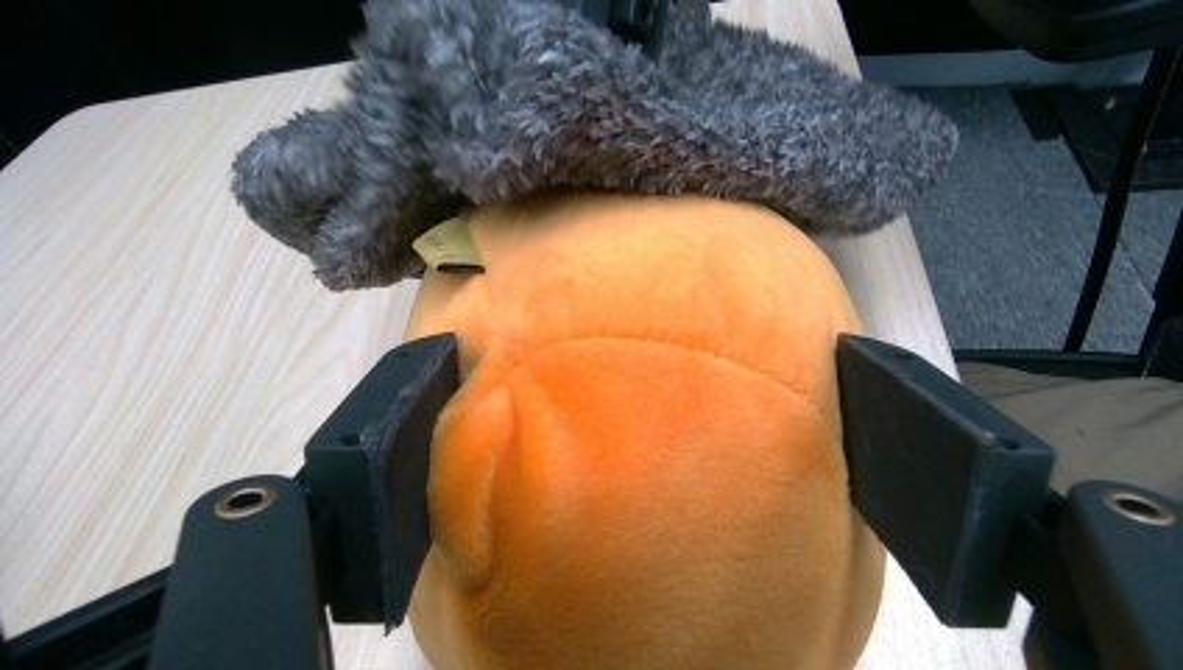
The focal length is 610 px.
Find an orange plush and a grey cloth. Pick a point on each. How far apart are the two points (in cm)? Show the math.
Orange plush: at (654, 540), depth: about 7.8 cm
Grey cloth: at (503, 104), depth: about 10.0 cm
Difference across the image: about 6.8 cm
Depth difference = 10.0 - 7.8 = 2.2 cm
Distance = sqrt(difference across the image^2 + depth difference^2) = sqrt(6.8^2 + 2.2^2) = 7.1 cm
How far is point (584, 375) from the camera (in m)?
0.08
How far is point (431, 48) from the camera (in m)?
0.10
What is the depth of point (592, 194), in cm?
11.2
